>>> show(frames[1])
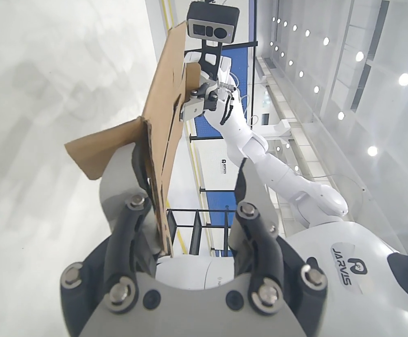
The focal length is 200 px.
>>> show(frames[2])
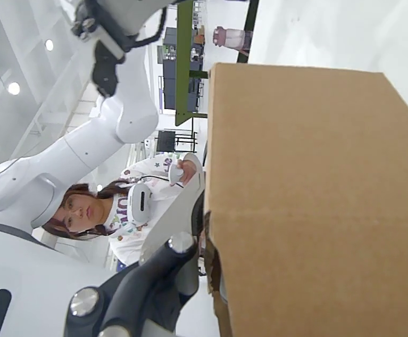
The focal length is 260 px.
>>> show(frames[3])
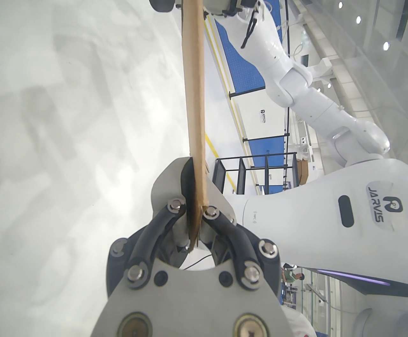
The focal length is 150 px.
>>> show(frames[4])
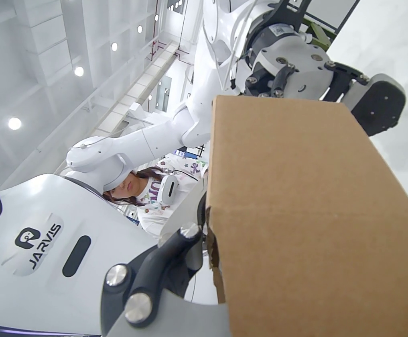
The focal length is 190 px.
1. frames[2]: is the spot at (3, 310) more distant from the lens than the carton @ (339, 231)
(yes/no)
Yes.
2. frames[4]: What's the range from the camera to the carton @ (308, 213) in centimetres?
7 cm.
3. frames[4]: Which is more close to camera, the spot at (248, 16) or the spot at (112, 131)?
The spot at (248, 16).
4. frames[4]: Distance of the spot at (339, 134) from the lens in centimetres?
9 cm.
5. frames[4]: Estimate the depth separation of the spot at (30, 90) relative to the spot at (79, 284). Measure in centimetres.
366 cm.
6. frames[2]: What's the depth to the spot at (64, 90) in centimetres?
581 cm.
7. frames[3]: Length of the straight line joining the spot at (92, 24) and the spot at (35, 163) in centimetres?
24 cm.
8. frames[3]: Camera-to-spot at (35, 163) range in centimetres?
17 cm.
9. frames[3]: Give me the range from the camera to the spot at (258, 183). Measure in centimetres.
461 cm.
